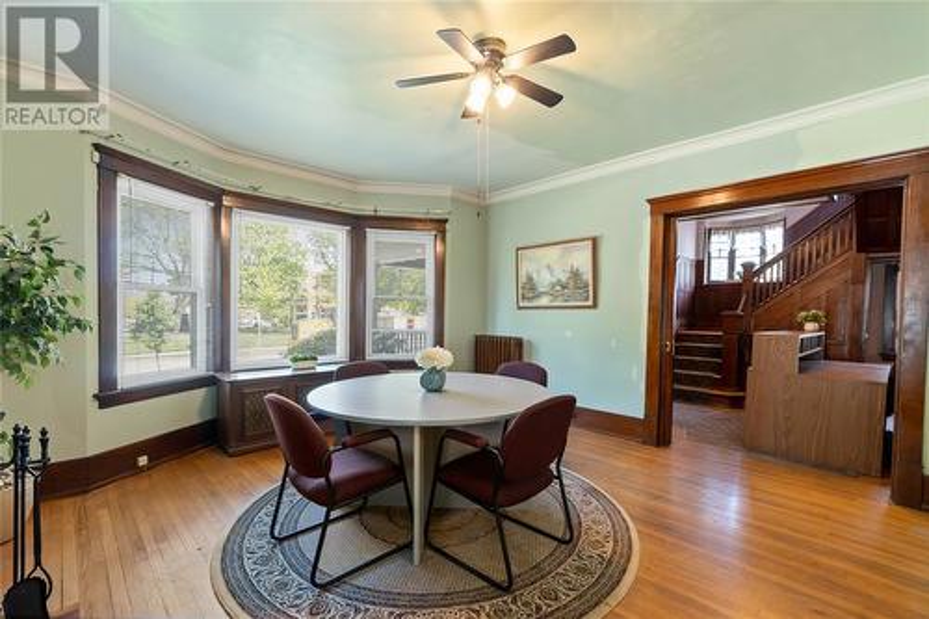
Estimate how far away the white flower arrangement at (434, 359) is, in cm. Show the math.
Edge pixels: (415, 357), (453, 358)
Physical span ≈ 25.1 cm
Apparent span = √((453 - 415)² + (358 - 357)²) = 38 px
Focal length ≈ 410 px
Depth = focal length × physical span / apparent span = 410 × 25.1 / 38 = 270.8 cm
